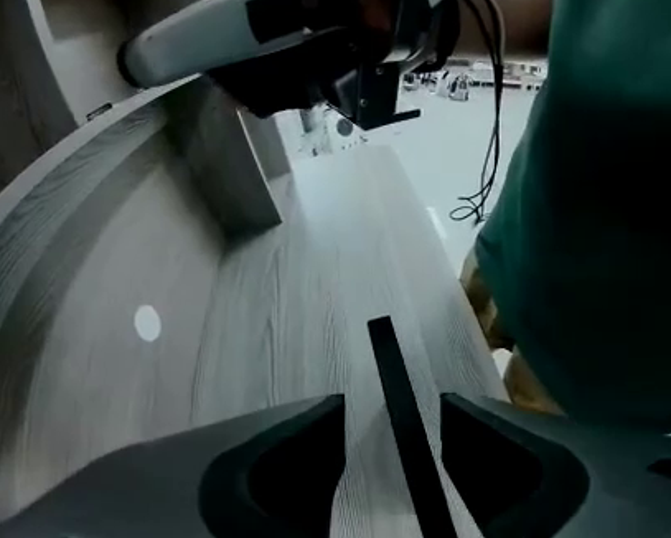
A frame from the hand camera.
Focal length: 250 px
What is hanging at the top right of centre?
Thin black cables
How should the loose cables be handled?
Keep them clear of the moving arm so they don't snag.
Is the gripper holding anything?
Nothing clearly gripped; a black strip lies between its fingers.
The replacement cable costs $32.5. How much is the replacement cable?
$32.5
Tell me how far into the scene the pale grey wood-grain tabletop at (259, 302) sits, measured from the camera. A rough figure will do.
42 centimetres
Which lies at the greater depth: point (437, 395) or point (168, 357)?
point (168, 357)
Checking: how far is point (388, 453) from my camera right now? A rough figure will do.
24 centimetres
